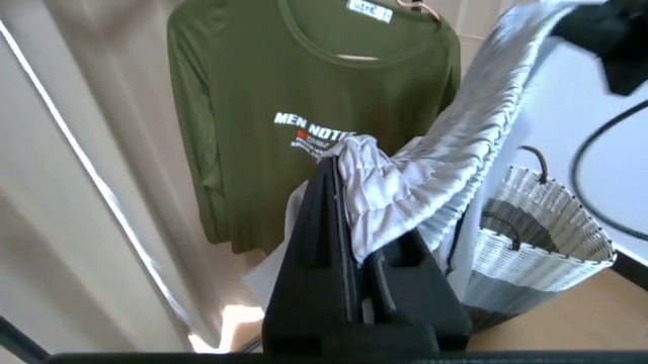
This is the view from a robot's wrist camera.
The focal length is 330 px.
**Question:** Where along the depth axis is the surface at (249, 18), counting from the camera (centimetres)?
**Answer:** About 43.9cm from the camera.

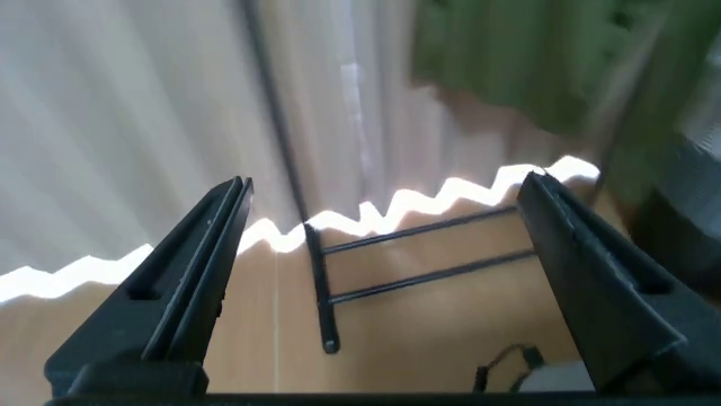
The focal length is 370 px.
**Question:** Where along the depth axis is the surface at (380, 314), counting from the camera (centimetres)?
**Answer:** About 89.8cm from the camera.

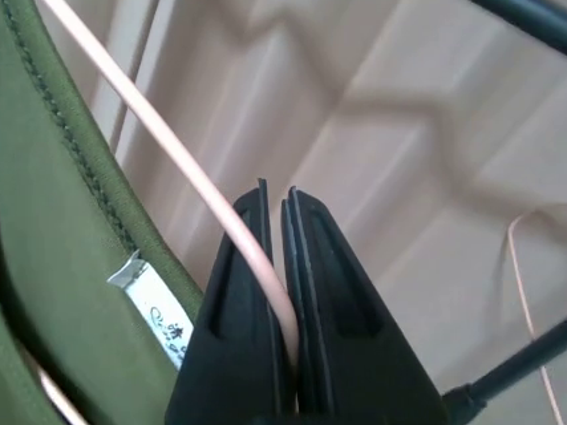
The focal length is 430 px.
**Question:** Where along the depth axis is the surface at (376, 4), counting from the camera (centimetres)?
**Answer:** About 46.1cm from the camera.

